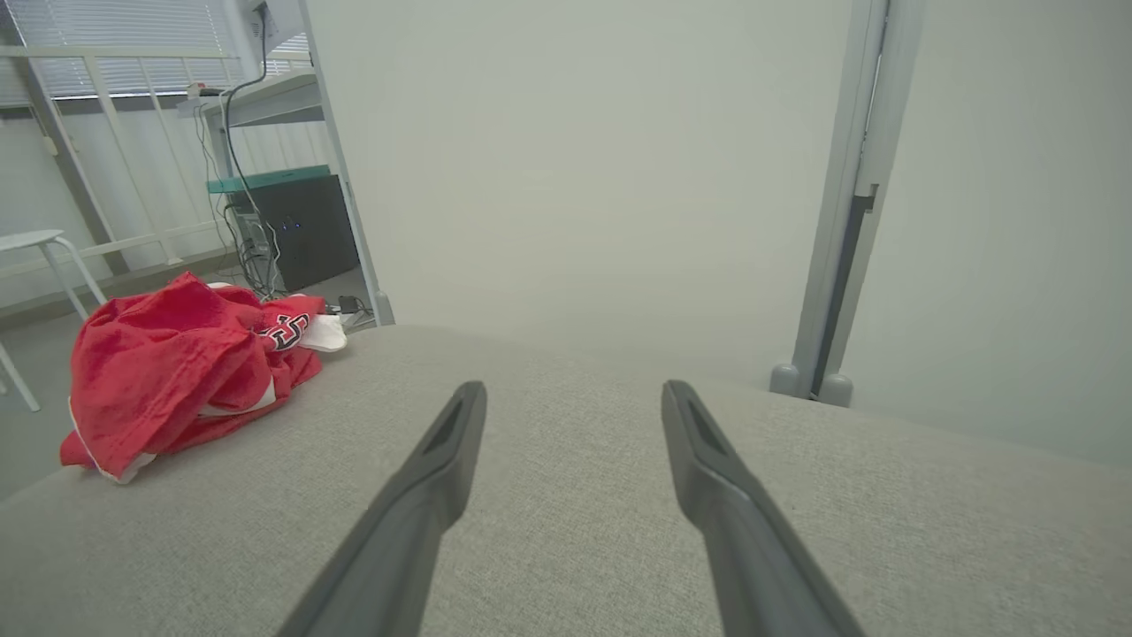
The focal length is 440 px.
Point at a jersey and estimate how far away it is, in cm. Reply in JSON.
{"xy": [176, 371], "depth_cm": 32.8}
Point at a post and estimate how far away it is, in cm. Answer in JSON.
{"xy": [840, 222], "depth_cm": 56.7}
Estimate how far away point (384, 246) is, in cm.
107.0
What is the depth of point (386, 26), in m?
0.80
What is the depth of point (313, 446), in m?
0.35
